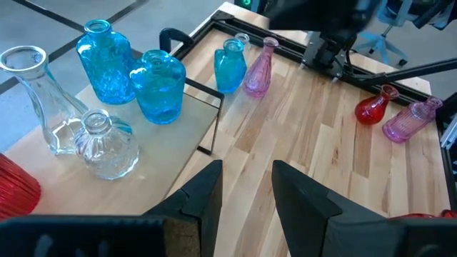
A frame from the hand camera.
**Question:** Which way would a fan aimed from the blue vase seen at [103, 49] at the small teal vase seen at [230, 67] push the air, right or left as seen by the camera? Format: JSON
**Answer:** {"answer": "right"}

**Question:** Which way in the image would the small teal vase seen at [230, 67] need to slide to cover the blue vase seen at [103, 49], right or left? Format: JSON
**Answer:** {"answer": "left"}

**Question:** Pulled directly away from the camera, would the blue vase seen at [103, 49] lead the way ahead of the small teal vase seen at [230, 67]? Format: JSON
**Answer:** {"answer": "no"}

